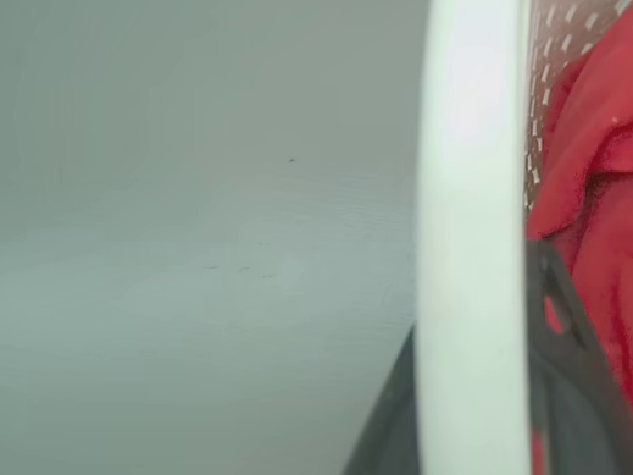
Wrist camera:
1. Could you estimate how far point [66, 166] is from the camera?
16.5 in
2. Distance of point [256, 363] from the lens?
15.3 in
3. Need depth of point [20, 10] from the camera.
17.2 in
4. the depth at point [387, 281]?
15.0 in
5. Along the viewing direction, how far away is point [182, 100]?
16.3 in
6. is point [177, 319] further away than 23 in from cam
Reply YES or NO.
NO
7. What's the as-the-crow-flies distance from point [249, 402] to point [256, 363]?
0.9 in
